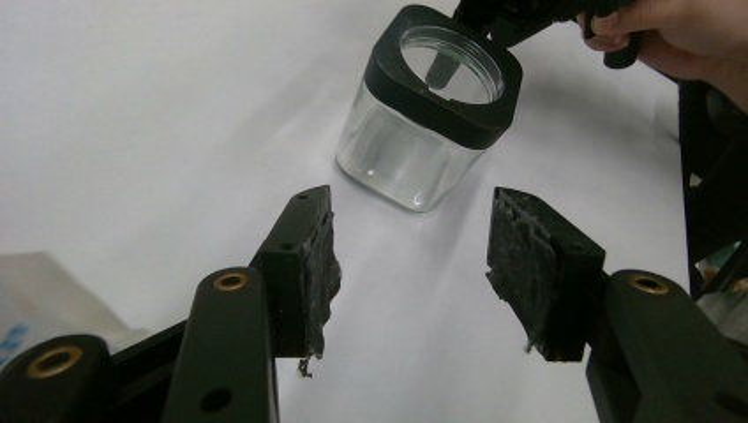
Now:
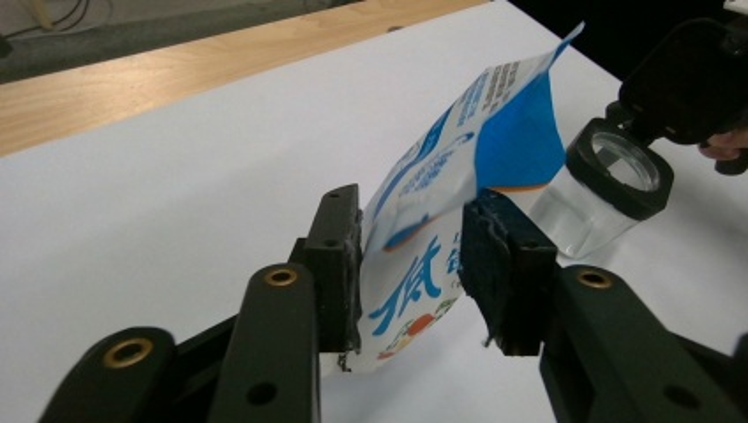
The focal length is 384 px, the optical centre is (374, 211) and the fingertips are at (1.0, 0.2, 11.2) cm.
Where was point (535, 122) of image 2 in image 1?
out of view
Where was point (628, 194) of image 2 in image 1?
[459, 116]
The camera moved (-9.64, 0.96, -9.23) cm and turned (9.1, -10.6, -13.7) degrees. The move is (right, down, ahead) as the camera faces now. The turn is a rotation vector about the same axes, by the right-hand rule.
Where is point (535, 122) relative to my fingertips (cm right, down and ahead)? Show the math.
Match in image 1: out of view, so can't triangulate
Estimated depth ≈ 10.1 cm
Right of the camera = (x − centre x) × depth / focal length = (535 − 374) × 10.1 / 384 = 4.2 cm
Down from the camera = (y − centre y) × depth / focal length = (122 − 211) × 10.1 / 384 = -2.3 cm
From the fingertips = (right, down, depth) − fingertips = (4.2, -2.3, 10.1) − (1.0, 0.2, 11.2) = (3.2, -2.5, -1.1) cm
Would closing now pinch that exact spot? no
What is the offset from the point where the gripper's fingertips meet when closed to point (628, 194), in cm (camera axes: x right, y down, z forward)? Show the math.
Match in image 1: (459, 116)
Lens distortion: small
With the camera's turn undone = (459, 116) rotated by (-9.1, 10.6, 13.7) degrees = (548, 207)
Parallax in x = 548 − 628 = -80 px
Pixels from centre = 548 − 374 = 174 px
Depth = (focal length × move right − pixels from centre × move ahead) / parallax = (384 × (-9.64) − 174 × (-9.23)) / (-80) = (-3701.76 − (-1606.02)) / (-80) = -2095.74 / (-80) = 26.2 cm
Right of the camera ≈ 17.6 cm
Down from the camera ≈ -1.2 cm
From the fingertips = (right, down, depth) − fingertips = (17.6, -1.2, 26.2) − (1.0, 0.2, 11.2) = (16.6, -1.4, 15.0) cm
Would closing now pinch that exact spot? no
